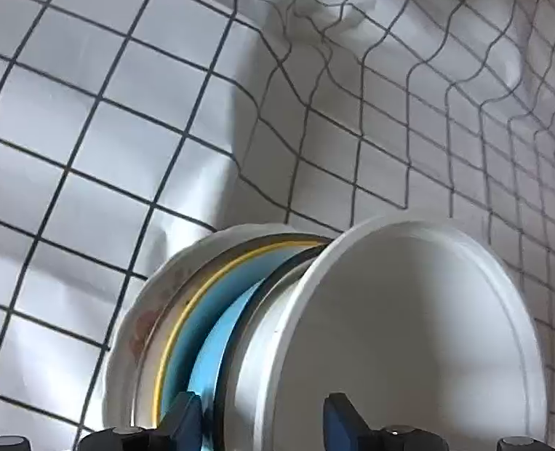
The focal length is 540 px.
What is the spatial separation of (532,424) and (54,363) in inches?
8.20

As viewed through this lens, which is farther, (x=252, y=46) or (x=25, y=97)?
(x=252, y=46)

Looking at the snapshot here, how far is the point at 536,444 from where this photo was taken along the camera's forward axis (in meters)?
0.088

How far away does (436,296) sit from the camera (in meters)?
0.197

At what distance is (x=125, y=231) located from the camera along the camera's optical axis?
0.264 meters

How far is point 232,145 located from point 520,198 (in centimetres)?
32.9

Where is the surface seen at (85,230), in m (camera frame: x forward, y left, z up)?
(0.254, 0.094, -0.001)

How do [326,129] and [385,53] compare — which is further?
[385,53]

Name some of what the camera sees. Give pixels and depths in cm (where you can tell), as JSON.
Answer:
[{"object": "blue plate", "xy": [212, 347]}, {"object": "white bowl", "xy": [412, 347], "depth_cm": 20.1}, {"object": "floral bowl", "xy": [142, 319]}]

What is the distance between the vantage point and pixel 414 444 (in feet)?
0.309

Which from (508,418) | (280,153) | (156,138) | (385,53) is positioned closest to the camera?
(508,418)

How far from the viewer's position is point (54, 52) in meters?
0.246

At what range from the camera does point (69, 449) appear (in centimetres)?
22.0

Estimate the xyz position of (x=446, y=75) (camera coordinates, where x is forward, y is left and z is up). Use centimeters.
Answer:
(45.8, -15.1, 13.7)

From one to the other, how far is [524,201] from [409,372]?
354mm

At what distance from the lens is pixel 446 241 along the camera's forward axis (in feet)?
0.601

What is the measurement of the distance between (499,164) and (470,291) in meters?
0.333

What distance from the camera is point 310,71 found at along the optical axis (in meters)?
0.363
